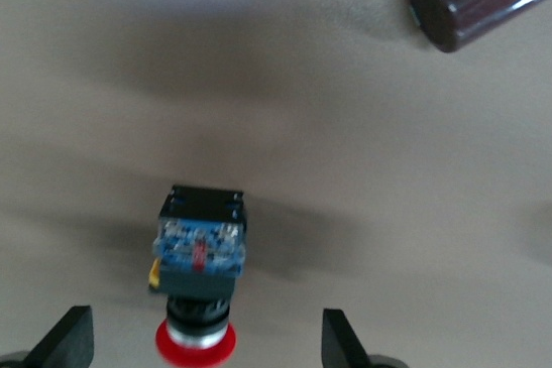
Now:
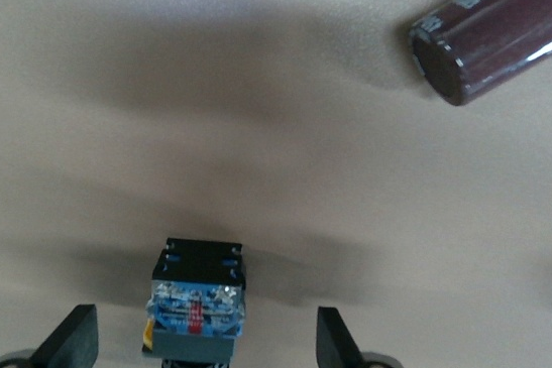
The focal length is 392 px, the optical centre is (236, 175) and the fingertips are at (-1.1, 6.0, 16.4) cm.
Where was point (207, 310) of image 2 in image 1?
[210, 248]
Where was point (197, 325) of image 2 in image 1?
[200, 263]
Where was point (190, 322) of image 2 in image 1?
[194, 260]
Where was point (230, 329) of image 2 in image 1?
[231, 267]
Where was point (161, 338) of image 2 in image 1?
[167, 275]
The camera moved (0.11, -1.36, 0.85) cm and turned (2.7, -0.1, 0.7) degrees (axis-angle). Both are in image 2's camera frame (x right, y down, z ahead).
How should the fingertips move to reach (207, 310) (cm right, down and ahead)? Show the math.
In image 1: (210, 248)
Lens distortion: small
With the camera's turn undone = (210, 248) rotated by (-2.7, 0.1, -0.7) degrees = (211, 268)
Disparity in y = 268 - 310 = -42 px
Pixels from centre = 268 - 175 = 93 px
Depth = (focal length * move down - pixels from centre * move ahead) / disparity = (392 * (-1.36) - 93 * 0.85) / (-42) = (-533.12 - 79.05) / (-42) = -612.17 / (-42) = 14.6 cm
Right of the camera = (x - centre x) * depth / focal length = (207 - 236) * 14.6 / 392 = -1.1 cm
Down from the camera = (y - centre y) * depth / focal length = (310 - 175) * 14.6 / 392 = 5.0 cm
Offset = (right, down, depth) - fingertips = (-1.1, 5.0, 14.6) - (-1.1, 6.0, 16.4) = (0.0, -1.0, -1.8) cm
Would the fingertips close on that exact spot? maybe
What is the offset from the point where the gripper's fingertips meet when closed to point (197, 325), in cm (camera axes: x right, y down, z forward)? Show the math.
In image 1: (200, 263)
Lens distortion: small
With the camera's turn undone = (200, 263) rotated by (-2.7, 0.1, -0.7) degrees = (201, 283)
Disparity in y = 283 - 325 = -42 px
Pixels from centre = 283 - 175 = 108 px
Depth = (focal length * move down - pixels from centre * move ahead) / disparity = (392 * (-1.36) - 108 * 0.85) / (-42) = (-533.12 - 91.8) / (-42) = -624.92 / (-42) = 14.9 cm
Right of the camera = (x - centre x) * depth / focal length = (197 - 236) * 14.9 / 392 = -1.5 cm
Down from the camera = (y - centre y) * depth / focal length = (325 - 175) * 14.9 / 392 = 5.7 cm
Offset = (right, down, depth) - fingertips = (-1.5, 5.7, 14.9) - (-1.1, 6.0, 16.4) = (-0.4, -0.3, -1.5) cm
Would the fingertips close on that exact spot? yes
